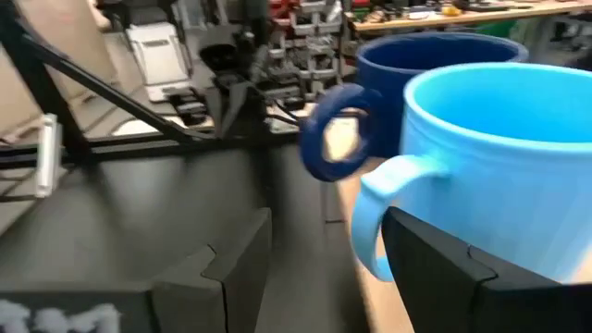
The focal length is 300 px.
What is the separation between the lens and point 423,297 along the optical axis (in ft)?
0.253

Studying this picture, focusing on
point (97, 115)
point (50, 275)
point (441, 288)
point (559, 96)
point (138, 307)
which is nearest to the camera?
point (138, 307)

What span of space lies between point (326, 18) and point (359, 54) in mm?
2105

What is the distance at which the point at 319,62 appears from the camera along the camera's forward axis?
2229 mm

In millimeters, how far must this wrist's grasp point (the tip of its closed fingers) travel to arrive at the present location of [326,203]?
327

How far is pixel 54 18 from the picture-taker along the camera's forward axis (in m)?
3.255

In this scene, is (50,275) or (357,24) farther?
(357,24)

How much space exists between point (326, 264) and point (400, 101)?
226mm

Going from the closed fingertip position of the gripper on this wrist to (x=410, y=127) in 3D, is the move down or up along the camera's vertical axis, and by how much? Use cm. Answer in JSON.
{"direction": "up", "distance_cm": 3.5}

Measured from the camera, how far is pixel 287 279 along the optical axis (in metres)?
0.334

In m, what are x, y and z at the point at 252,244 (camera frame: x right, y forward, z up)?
(-0.012, 0.078, -0.020)

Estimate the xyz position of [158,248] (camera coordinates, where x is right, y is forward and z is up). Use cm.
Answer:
(-18.3, 39.1, -10.5)

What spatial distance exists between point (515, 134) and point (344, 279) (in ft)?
0.780

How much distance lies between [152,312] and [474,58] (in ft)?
0.841

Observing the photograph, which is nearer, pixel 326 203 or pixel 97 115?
pixel 326 203

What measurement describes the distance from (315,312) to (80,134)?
57.5 centimetres

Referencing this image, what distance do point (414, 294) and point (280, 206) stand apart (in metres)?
0.361

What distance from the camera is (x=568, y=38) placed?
132.01 inches

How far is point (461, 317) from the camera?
6.2 cm

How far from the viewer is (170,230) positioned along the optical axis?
415 mm

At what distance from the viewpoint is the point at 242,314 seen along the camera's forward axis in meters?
0.072

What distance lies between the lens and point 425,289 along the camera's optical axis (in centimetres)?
7.6

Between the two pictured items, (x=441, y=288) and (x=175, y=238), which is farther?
(x=175, y=238)

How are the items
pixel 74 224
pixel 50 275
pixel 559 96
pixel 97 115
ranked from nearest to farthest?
pixel 559 96 < pixel 50 275 < pixel 74 224 < pixel 97 115

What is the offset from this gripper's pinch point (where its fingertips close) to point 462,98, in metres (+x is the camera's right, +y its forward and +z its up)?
(0.071, 0.038, 0.053)

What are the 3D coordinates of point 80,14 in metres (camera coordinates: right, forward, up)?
(-2.647, 3.599, 1.869)

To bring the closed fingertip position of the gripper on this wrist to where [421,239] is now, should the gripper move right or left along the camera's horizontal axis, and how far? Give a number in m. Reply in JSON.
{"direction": "right", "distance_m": 0.022}
